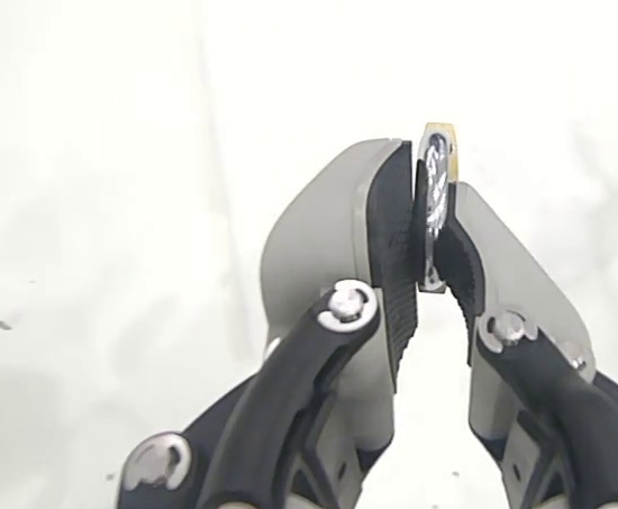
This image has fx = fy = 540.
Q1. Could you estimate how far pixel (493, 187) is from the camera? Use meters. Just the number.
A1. 0.367

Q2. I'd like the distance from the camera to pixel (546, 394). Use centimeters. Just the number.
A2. 7.4

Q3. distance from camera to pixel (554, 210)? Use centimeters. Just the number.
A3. 40.3

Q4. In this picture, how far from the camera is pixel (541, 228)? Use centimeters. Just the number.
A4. 39.0

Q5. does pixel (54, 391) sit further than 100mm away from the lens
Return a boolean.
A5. true

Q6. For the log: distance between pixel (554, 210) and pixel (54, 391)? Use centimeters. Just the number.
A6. 34.6

